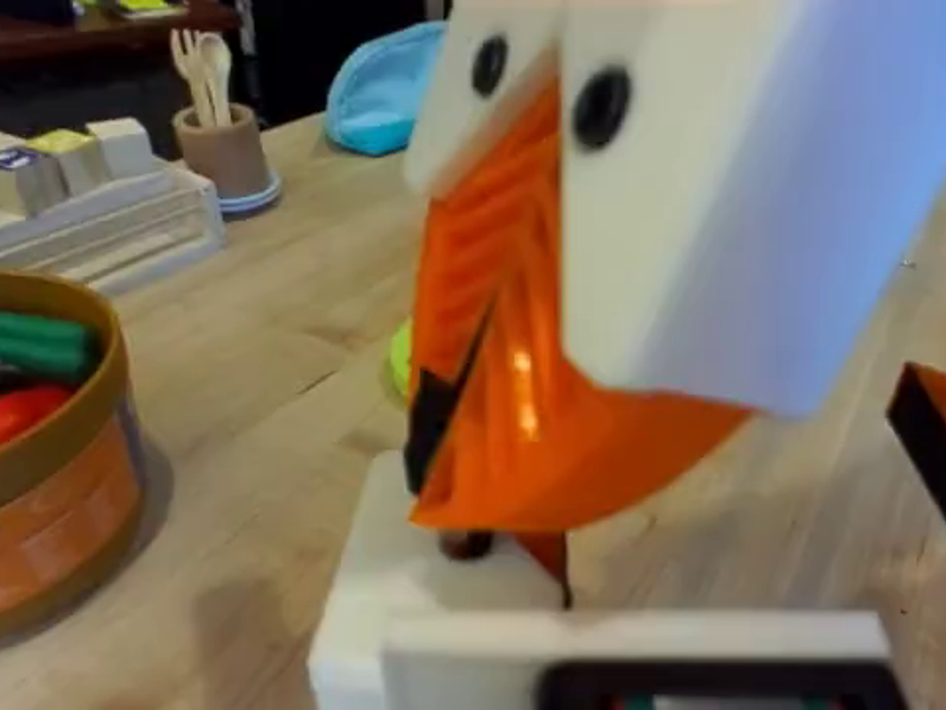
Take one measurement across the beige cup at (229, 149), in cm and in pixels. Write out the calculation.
Physical span ≈ 5.4 cm
Edges: (186, 160), (259, 142)
Span in pixels = √((259 − 186)² + (160 − 142)²) = 75 px
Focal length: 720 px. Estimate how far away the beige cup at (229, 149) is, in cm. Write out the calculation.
Depth = focal length × physical span / span in pixels = 720 × 5.4 / 75 = 51.8 cm
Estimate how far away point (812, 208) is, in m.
0.085
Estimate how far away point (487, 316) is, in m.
0.136
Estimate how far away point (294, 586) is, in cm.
31.6
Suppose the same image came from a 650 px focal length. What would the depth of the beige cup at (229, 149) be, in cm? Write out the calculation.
Depth = focal length × physical span / span in pixels = 650 × 5.4 / 75 = 46.8 cm
